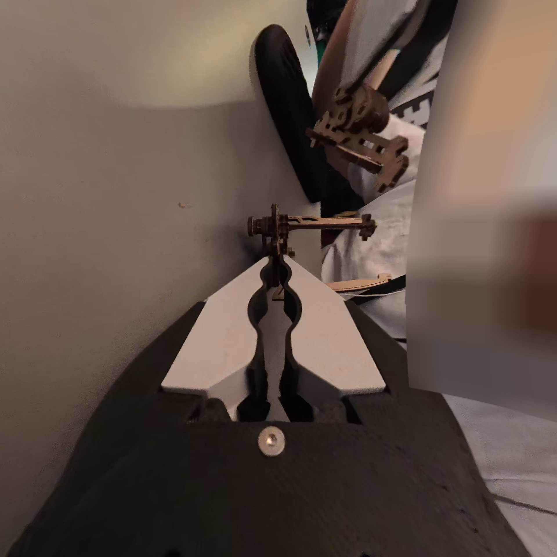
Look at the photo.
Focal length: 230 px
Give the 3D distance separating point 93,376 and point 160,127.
4.3 inches
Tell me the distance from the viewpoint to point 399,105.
25.7 inches
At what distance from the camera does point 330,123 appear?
4.2 inches
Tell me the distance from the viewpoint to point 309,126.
11.6 inches
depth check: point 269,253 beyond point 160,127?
yes
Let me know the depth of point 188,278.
4.5 inches
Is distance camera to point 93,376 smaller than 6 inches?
yes
